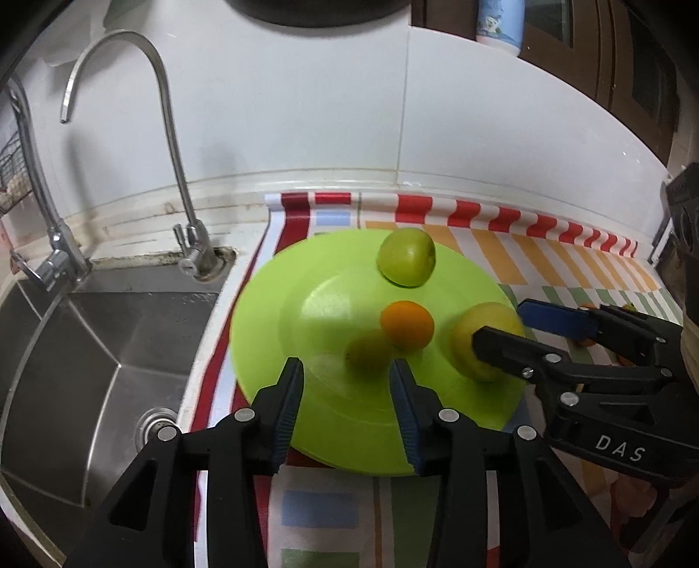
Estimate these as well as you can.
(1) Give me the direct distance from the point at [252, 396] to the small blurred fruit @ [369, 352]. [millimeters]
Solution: Somewhere around 79mm.
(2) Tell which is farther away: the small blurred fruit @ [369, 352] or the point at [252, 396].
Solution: Farther: the small blurred fruit @ [369, 352]
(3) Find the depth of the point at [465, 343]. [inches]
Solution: It's 5.9in away.
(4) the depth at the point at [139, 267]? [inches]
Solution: Somewhere near 11.0in.
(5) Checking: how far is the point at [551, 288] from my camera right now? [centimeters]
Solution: Approximately 24.5cm.
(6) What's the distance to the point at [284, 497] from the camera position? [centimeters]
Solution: The depth is 11.4cm.
